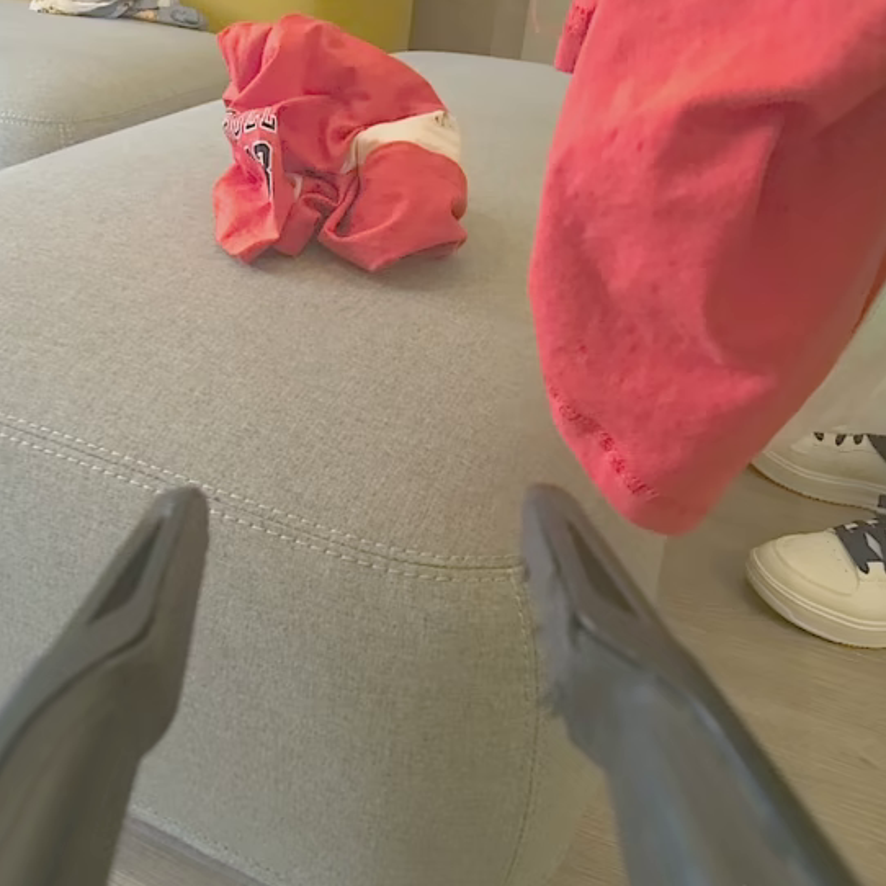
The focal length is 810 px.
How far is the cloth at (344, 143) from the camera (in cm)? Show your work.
Physical size: about 12.9 cm
Opposite edges: (229, 139), (459, 147)
Size in pixels = sqrt((459 - 229)^2 + (147 - 139)^2) = 230 px
Depth = focal length * physical size / size in pixels = 810 * 12.9 / 230 = 45.4 cm
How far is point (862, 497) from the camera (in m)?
0.91
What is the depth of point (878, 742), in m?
0.67
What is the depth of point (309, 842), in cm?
38.0
